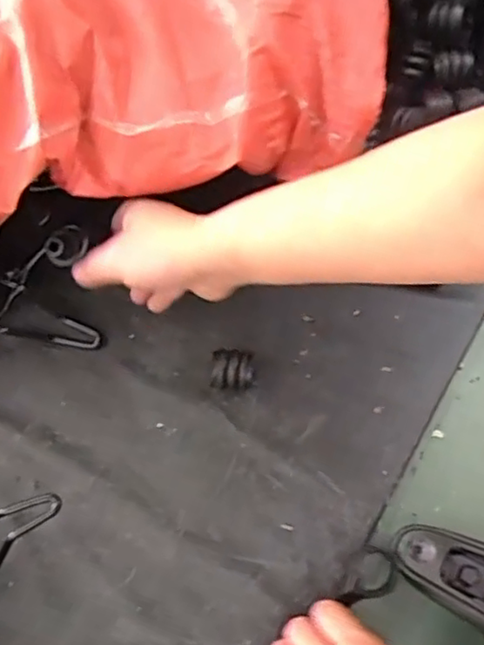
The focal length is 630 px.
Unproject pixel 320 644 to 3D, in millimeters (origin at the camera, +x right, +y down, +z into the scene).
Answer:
(57, 233, 436)

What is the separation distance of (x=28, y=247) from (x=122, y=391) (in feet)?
0.54

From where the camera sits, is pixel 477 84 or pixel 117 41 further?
pixel 477 84

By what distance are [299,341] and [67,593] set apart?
1.009 feet

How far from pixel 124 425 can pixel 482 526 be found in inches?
13.55

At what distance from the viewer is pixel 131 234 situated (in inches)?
18.47

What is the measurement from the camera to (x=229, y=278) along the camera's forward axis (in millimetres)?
461

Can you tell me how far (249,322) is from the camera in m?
0.62

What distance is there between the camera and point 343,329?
2.019 ft

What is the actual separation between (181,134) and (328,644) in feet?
1.28

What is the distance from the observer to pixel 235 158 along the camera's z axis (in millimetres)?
496

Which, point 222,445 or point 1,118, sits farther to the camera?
point 222,445

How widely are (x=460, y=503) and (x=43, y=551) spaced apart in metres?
0.38

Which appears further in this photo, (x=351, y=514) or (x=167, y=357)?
(x=167, y=357)

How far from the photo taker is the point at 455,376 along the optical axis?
0.61m

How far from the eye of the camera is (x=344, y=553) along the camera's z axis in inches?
20.83

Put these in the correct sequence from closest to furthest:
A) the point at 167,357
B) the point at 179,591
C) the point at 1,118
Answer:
the point at 1,118
the point at 179,591
the point at 167,357

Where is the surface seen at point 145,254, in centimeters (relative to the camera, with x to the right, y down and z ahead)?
(-6.9, -4.8, 46.5)

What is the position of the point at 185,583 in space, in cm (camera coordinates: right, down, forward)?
(-4.8, 22.4, 52.6)

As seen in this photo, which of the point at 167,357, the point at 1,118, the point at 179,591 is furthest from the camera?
the point at 167,357

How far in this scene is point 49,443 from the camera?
1.909 ft

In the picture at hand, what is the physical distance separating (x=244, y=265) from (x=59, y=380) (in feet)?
0.84

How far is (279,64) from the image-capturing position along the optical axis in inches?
19.49
